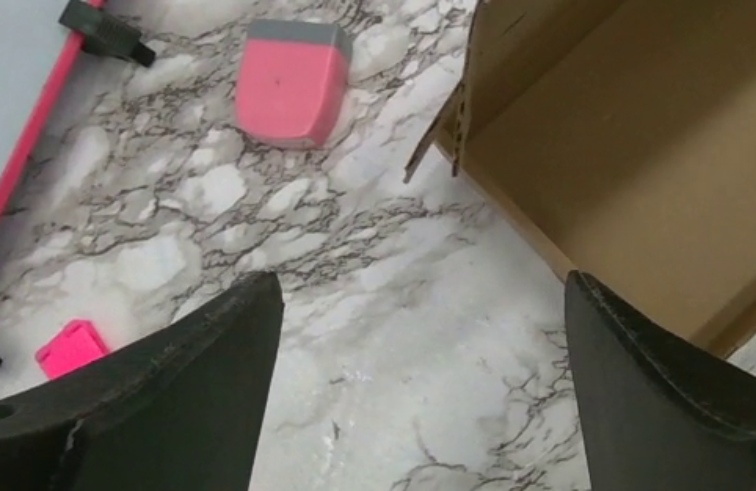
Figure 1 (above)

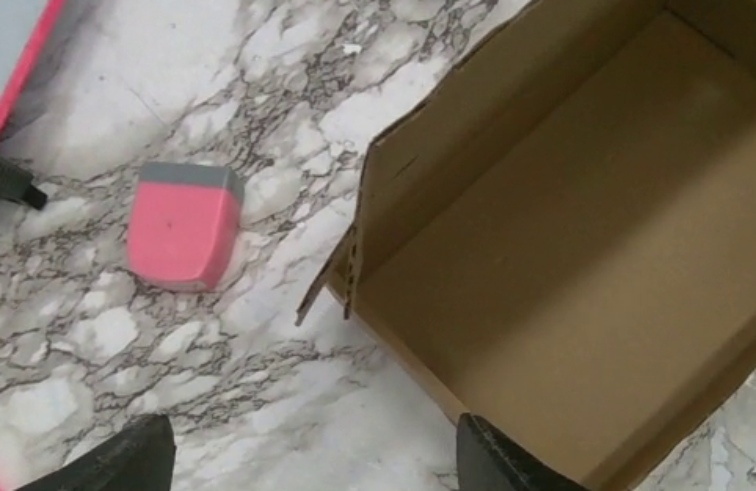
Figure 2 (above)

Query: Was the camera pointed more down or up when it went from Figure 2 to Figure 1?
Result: down
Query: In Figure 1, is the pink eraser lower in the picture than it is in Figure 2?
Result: no
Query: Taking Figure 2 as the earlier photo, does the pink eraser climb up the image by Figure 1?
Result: yes
